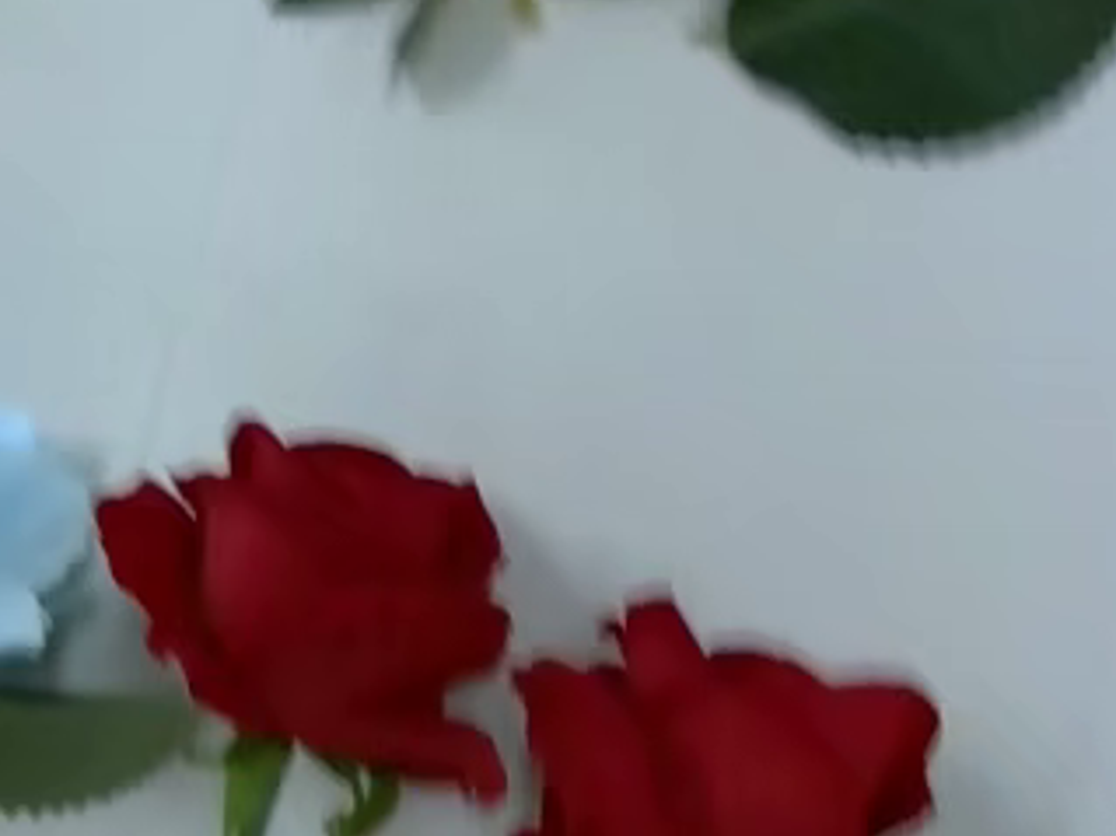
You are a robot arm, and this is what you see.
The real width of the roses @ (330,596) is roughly 8.0 cm.
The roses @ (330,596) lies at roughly 25.2 cm from the camera.
